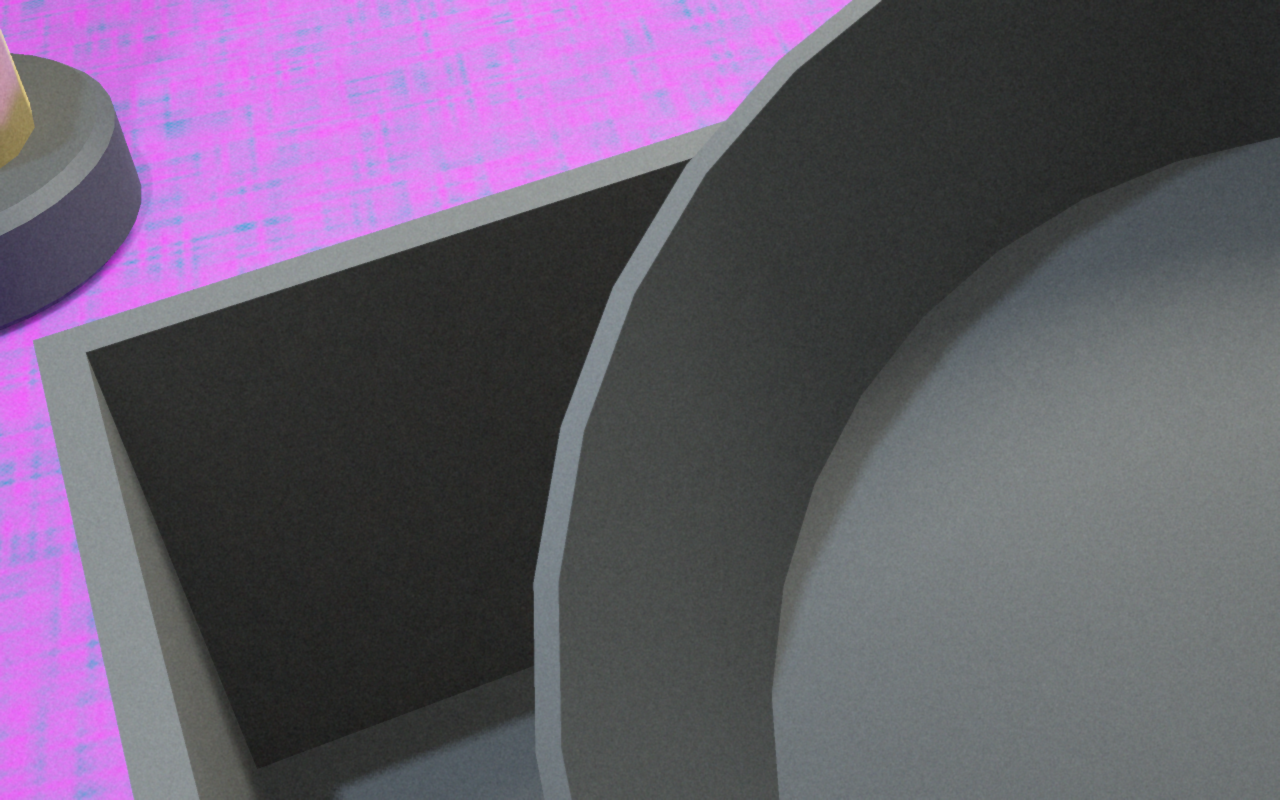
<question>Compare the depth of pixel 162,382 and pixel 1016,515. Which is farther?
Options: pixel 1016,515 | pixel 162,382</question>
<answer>pixel 162,382</answer>
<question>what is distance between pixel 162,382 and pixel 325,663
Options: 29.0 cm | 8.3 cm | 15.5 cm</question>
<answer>8.3 cm</answer>
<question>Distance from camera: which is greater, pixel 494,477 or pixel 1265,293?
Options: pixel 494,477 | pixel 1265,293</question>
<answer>pixel 494,477</answer>
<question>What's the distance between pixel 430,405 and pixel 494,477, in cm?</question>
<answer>2.5 cm.</answer>
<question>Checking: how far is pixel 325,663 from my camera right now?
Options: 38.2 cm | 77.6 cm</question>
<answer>38.2 cm</answer>
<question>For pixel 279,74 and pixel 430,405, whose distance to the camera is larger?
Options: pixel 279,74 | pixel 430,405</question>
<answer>pixel 279,74</answer>
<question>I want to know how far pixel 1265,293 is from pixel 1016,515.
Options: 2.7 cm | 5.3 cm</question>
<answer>5.3 cm</answer>
